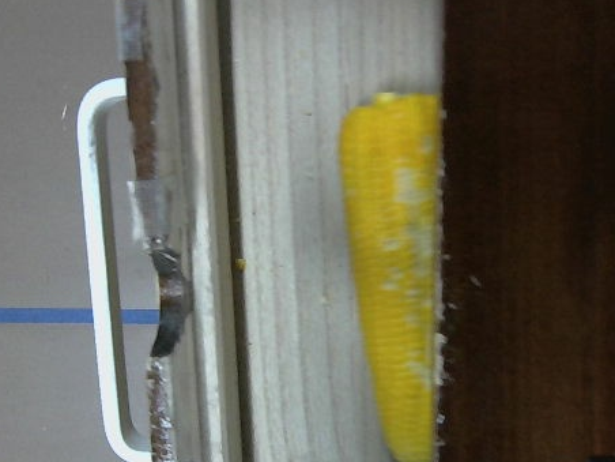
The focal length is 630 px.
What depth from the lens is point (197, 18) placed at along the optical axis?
0.251 meters

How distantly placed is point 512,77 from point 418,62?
3.49 inches

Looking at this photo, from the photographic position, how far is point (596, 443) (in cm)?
20.9

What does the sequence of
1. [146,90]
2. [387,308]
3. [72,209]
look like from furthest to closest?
[72,209] → [387,308] → [146,90]

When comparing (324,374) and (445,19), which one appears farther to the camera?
(324,374)

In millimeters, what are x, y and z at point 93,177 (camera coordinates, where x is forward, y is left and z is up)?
(267, 89, 22)

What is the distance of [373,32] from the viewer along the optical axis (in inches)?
10.98

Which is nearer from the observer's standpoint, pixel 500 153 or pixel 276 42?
pixel 500 153

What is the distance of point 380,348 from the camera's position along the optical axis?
10.93 inches

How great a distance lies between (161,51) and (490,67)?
0.116 metres

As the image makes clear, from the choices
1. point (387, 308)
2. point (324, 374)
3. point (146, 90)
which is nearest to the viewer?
point (146, 90)

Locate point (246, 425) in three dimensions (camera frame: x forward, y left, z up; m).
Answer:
(0.303, 0.029, -0.094)

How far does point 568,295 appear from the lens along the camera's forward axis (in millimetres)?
203

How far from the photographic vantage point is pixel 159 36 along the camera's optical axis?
23.1cm

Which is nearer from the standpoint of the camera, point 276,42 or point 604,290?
point 604,290

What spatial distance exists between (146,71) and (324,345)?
14.6 cm

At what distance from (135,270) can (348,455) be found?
199 mm

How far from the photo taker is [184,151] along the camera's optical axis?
0.253 meters

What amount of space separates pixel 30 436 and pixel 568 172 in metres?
0.398

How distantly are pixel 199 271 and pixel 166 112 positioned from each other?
0.064 metres

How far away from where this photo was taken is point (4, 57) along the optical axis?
41.2cm

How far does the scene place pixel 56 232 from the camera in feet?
1.388

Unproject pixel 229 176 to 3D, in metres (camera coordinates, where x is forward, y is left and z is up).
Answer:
(0.290, 0.035, 0.025)
